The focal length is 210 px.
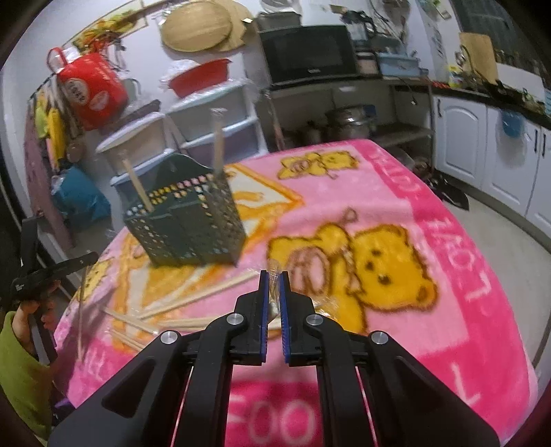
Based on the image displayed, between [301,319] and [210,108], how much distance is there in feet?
2.695

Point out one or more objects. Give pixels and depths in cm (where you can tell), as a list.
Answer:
- microwave (308, 52): 63.5 cm
- clear-wrapped utensil (274, 275)
- pink cartoon blanket (430, 241): 22.6 cm

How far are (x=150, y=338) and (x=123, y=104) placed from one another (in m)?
1.054

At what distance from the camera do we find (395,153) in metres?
1.103

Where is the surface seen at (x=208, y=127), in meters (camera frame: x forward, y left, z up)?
(0.739, 0.253, 0.388)

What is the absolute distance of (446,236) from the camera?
0.222 metres

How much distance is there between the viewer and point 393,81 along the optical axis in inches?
32.24

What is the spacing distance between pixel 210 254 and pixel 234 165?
1.576 ft

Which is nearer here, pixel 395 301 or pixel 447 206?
pixel 395 301

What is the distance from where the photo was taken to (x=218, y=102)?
0.687 m

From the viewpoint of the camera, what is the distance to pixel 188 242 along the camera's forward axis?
0.931ft

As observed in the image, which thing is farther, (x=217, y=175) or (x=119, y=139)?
(x=119, y=139)

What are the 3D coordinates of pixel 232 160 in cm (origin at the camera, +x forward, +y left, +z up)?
(85.8, 17.1, 27.7)

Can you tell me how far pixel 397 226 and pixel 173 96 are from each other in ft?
3.756

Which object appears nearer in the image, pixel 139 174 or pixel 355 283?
pixel 355 283

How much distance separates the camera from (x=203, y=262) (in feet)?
1.014

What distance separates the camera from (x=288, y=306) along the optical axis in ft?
0.299

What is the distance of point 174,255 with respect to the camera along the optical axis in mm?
310
